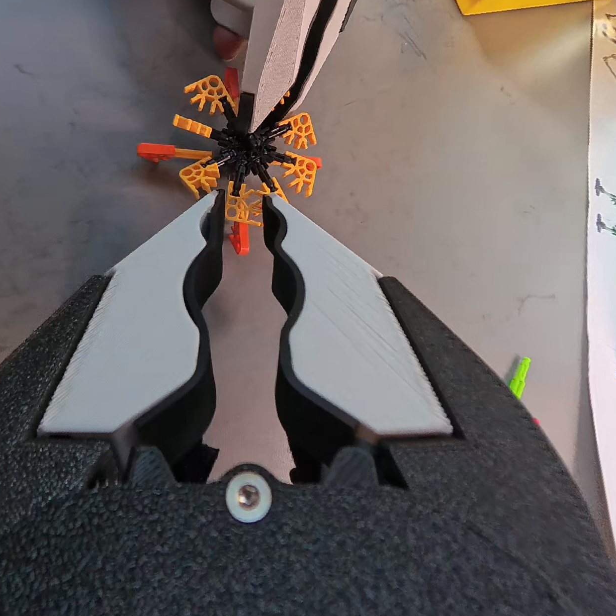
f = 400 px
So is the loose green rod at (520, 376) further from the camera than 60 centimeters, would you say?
no
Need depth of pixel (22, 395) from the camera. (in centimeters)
around 6.5 centimeters
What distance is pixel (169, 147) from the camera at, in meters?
around 0.140 meters
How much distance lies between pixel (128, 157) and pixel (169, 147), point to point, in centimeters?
around 1.9 centimeters
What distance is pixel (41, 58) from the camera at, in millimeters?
around 125 millimeters
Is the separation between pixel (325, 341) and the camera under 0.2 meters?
yes
